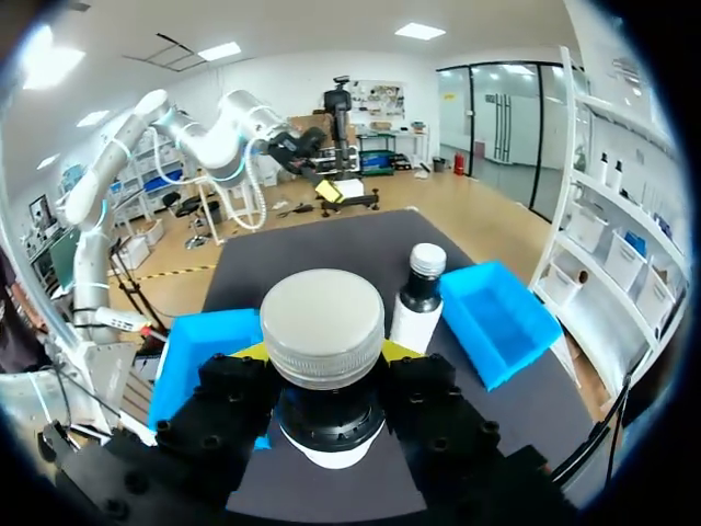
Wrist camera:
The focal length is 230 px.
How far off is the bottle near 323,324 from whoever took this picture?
7.2 cm.
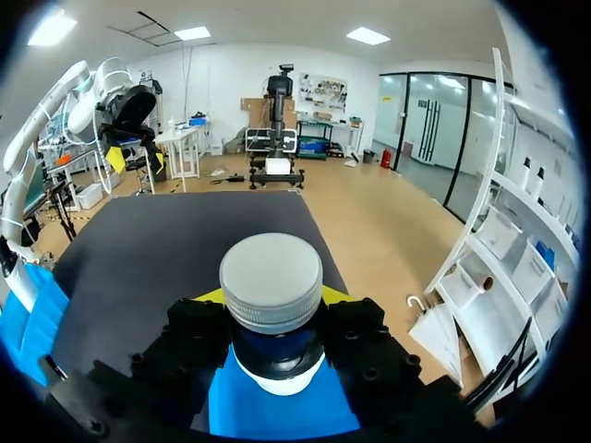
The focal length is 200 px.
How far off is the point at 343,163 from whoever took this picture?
362.7 cm.
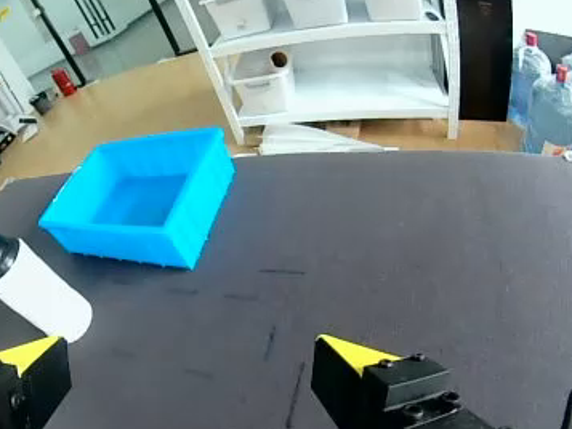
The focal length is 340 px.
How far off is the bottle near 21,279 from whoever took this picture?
23.9 cm.
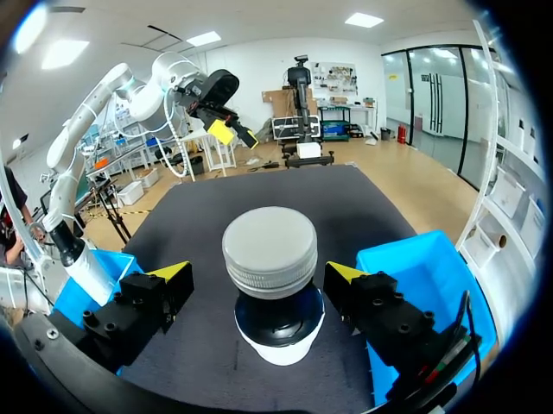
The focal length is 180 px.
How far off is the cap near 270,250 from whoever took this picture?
6.3 cm.
